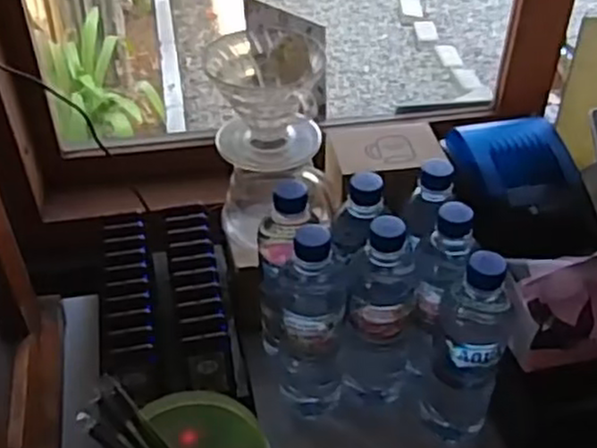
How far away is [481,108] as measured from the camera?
100.3 cm

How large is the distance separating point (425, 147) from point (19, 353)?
0.455 m

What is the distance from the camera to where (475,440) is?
690mm

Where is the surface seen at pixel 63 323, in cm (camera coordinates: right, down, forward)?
(-26.2, 11.1, 81.1)

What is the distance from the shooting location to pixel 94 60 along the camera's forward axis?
278.1 centimetres

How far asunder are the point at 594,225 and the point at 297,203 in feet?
1.035

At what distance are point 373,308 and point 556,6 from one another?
50.3 cm

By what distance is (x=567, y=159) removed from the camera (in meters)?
0.742

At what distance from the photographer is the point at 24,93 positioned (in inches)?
32.39

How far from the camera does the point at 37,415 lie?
679 mm

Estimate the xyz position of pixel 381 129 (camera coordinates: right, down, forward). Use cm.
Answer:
(9.0, -10.2, 77.2)

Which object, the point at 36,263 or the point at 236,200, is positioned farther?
the point at 36,263

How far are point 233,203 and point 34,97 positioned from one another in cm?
27.5

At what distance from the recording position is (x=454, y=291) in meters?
0.614

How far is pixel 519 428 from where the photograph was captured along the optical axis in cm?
67.3

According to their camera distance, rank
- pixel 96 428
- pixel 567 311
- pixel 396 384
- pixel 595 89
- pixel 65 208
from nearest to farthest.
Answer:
pixel 96 428 < pixel 567 311 < pixel 396 384 < pixel 595 89 < pixel 65 208

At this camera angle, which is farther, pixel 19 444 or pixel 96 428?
pixel 19 444

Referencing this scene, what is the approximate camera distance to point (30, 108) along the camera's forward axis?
2.758ft

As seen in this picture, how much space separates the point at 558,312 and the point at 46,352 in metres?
0.508

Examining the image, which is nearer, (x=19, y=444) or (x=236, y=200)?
(x=19, y=444)

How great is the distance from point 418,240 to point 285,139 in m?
0.170

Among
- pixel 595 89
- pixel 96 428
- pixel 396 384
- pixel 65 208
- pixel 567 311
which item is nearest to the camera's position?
pixel 96 428

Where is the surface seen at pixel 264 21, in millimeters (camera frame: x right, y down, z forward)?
(-45, -271, 976)
